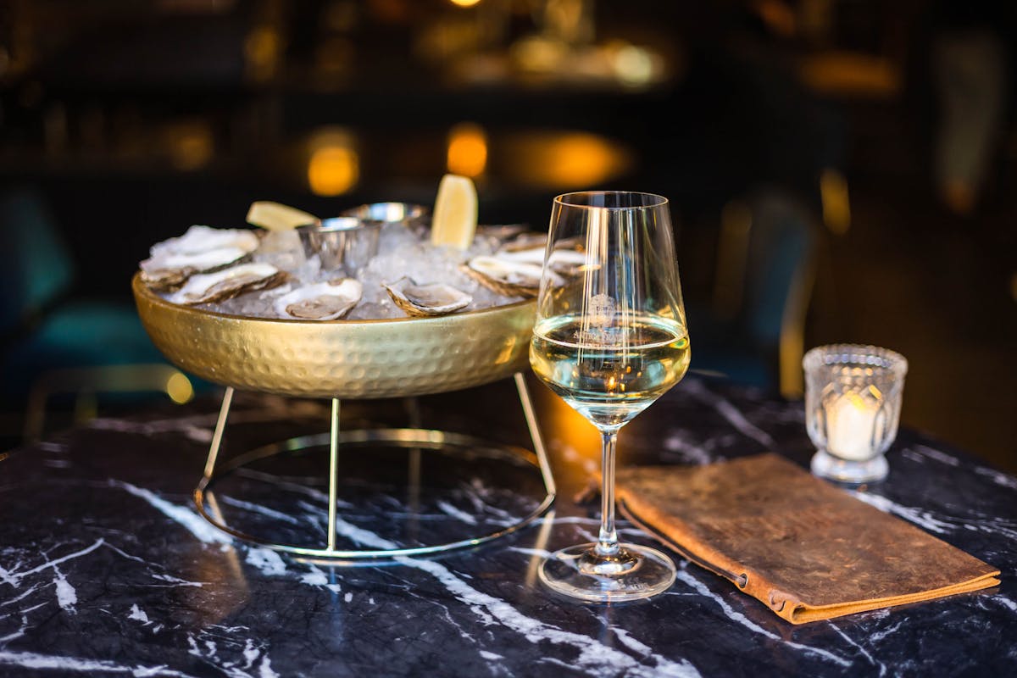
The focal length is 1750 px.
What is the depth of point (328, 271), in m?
1.059
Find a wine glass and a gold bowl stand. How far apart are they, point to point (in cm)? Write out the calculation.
Wine glass: pixel (609, 358), depth ≈ 92.1 cm
Gold bowl stand: pixel (347, 377), depth ≈ 98.7 cm
Gap across the image ≈ 14.4 cm
Depth gap = 98.7 - 92.1 = 6.6 cm
Distance = √(gap across the image² + depth gap²) = √(14.4² + 6.6²) = 15.8 cm
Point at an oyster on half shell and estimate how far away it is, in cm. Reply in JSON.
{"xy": [195, 254], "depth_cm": 108.0}
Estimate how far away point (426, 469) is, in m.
1.159
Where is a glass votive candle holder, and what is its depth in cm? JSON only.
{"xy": [853, 408], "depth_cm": 110.4}
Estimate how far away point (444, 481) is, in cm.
113.4
